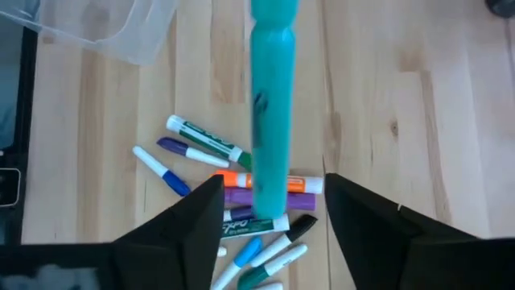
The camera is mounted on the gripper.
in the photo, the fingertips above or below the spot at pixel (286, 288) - above
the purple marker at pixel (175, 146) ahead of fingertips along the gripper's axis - 18.7 centimeters
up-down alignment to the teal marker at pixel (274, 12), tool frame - up: 6.5 centimeters
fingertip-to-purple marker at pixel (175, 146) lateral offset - left: 10.4 centimeters
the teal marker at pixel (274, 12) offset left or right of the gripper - left: 0.5 centimeters
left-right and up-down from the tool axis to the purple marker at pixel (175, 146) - left: 10.4 centimeters, down: 5.4 centimeters
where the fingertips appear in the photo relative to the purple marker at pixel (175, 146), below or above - below
